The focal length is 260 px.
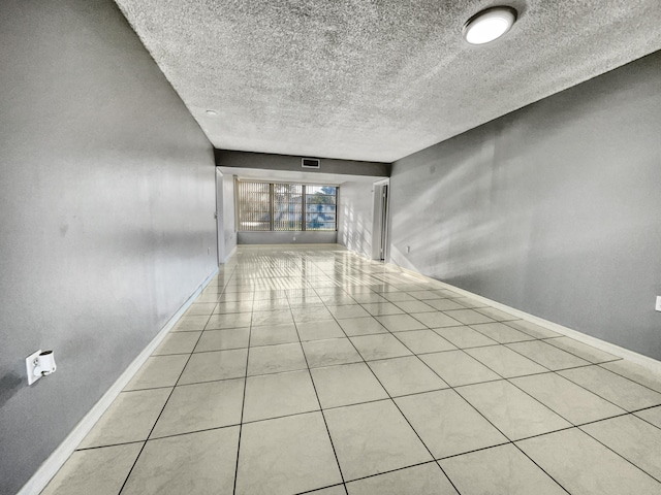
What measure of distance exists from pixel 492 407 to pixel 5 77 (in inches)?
106

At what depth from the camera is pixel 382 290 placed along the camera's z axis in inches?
159

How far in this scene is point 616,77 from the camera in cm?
215

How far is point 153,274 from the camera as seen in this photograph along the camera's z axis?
2152 mm

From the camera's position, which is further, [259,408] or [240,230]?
[240,230]

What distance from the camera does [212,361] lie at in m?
1.97

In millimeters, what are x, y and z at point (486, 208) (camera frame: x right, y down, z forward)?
(2036, -504, 3371)

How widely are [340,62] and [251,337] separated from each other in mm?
2491

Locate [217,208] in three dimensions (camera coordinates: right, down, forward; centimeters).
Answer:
(-230, -79, 528)

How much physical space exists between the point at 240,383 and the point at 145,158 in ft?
5.96

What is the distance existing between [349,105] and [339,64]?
84 centimetres

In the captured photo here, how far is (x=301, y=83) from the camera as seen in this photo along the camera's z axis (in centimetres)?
248

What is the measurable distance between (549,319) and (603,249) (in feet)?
2.79

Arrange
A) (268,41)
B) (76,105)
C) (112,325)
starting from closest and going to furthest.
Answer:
(76,105) → (112,325) → (268,41)

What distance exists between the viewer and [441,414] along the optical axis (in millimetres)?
1482

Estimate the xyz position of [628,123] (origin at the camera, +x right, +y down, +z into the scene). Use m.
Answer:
(2.39, -1.00, 2.07)

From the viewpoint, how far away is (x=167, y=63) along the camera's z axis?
219cm

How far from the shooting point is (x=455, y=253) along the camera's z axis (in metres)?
3.94

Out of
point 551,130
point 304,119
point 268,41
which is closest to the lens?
point 268,41

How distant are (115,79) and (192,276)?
91.9 inches

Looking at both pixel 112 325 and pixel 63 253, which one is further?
pixel 112 325

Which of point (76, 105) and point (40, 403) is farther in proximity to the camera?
point (76, 105)

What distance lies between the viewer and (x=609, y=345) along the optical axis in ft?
7.20
